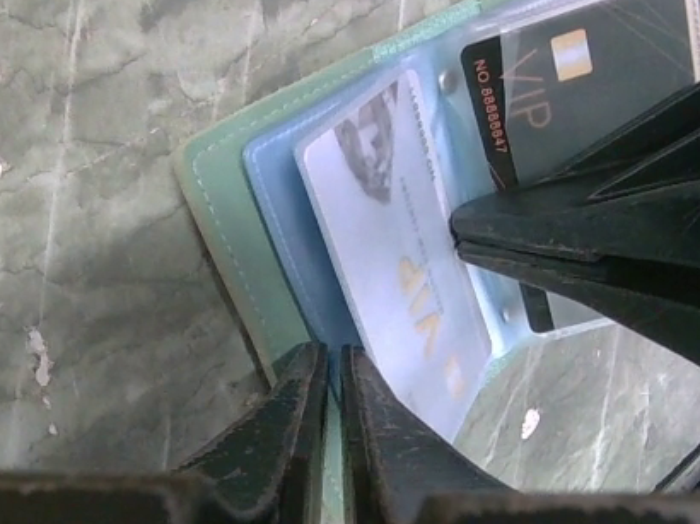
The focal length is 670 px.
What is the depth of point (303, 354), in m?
0.147
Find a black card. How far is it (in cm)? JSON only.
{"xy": [555, 82], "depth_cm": 16.9}
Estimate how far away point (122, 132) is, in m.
0.126
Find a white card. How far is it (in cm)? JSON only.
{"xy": [369, 169], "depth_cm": 15.2}
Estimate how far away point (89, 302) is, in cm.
12.7
